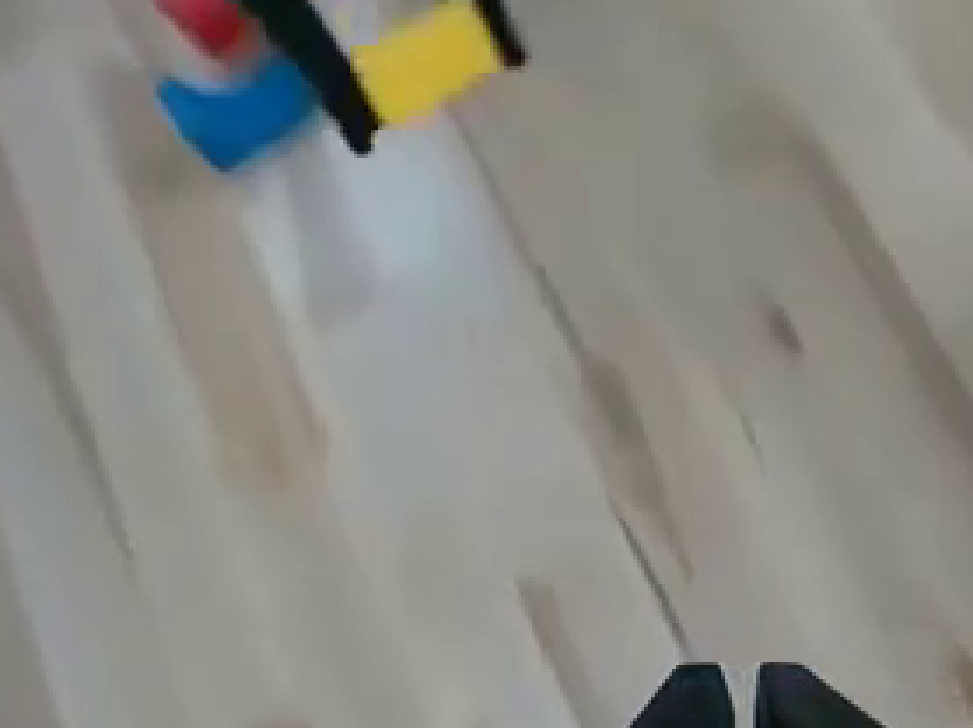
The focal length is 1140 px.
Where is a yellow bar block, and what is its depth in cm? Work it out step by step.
Position in the image: (435, 57)
Edges: (369, 95), (484, 28)
Size in pixels = √((484 − 369)² + (95 − 28)²) = 133 px
Actual size ≈ 2.8 cm
Distance = focal length × actual size ÷ size in pixels = 1140 × 2.8 ÷ 133 = 24.0 cm
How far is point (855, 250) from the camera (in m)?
0.42
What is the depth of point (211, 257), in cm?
46.1
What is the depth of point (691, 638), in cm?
39.7
